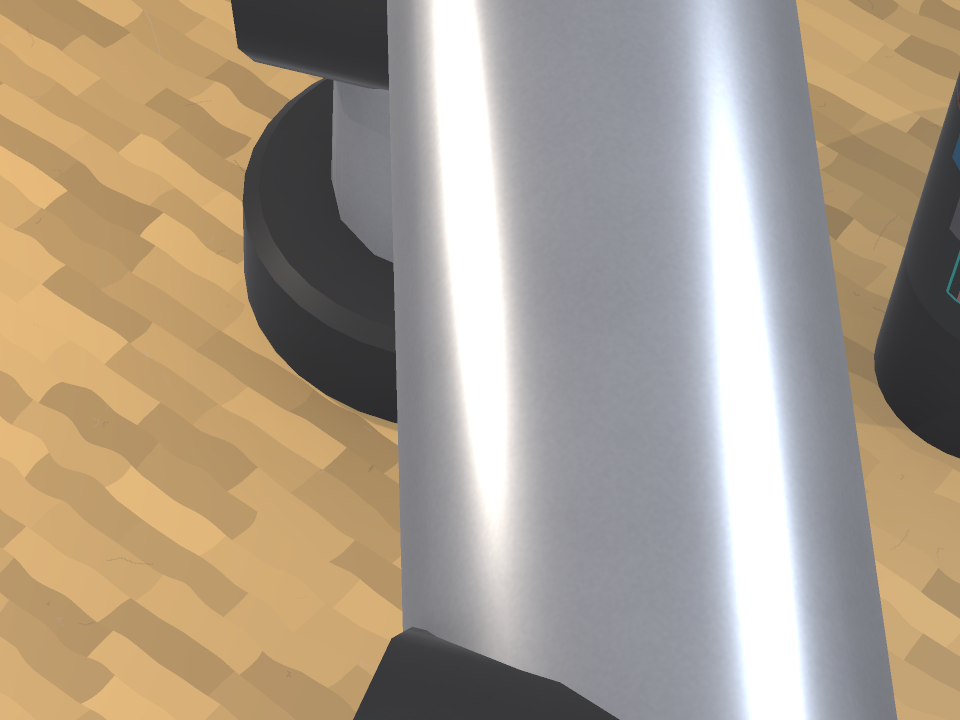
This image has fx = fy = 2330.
Question: distance from camera to the spot at pixel (328, 330)? (in mm) A rough figure will do. Don't use digits.
Answer: five hundred fifty-eight millimetres

Question: What is the Euclidean distance between the spot at pixel (436, 143) and the spot at pixel (500, 235)? (in mm) A rough figure will do. Don't use digits.
Answer: twenty-four millimetres

Question: Find which of the spot at pixel (544, 450) and the spot at pixel (949, 272) lies farther from the camera.
Answer: the spot at pixel (949, 272)

Question: Need depth of the spot at pixel (500, 235) from the camera. (in mm) A rough figure will do. Don't use digits.
Answer: three hundred five millimetres

